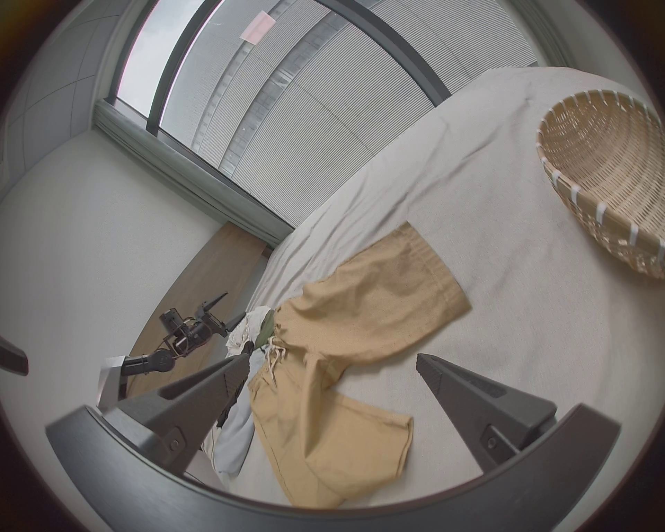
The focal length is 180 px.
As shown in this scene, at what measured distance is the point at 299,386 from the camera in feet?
1.056

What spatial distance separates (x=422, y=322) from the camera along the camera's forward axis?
212mm

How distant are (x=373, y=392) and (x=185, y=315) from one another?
1097mm

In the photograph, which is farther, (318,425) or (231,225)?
(231,225)

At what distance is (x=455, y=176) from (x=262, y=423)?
687 millimetres

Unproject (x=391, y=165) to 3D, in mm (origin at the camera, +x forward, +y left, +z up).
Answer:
(610, -229, 388)

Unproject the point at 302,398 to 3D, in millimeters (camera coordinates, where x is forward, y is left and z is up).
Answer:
(218, 42, -186)

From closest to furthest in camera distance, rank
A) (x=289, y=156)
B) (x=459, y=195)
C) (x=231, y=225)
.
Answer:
(x=459, y=195) → (x=289, y=156) → (x=231, y=225)

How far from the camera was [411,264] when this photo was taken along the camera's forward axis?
0.284 metres

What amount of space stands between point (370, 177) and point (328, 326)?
2.125ft

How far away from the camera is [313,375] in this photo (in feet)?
0.806

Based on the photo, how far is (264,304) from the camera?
800 mm

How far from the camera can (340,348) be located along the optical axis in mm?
276

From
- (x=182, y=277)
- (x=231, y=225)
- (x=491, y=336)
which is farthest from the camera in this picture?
(x=231, y=225)

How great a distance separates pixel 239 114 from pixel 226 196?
0.594 metres

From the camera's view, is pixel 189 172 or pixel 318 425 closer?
pixel 318 425

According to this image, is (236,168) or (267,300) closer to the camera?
(267,300)

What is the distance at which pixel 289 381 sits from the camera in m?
0.347

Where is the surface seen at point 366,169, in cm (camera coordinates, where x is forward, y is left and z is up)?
(85.0, -18.2, 50.3)

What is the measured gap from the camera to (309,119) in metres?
0.923

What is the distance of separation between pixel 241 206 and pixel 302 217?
0.488 meters

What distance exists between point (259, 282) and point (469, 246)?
1192 mm

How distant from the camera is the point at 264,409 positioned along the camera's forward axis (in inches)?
13.20
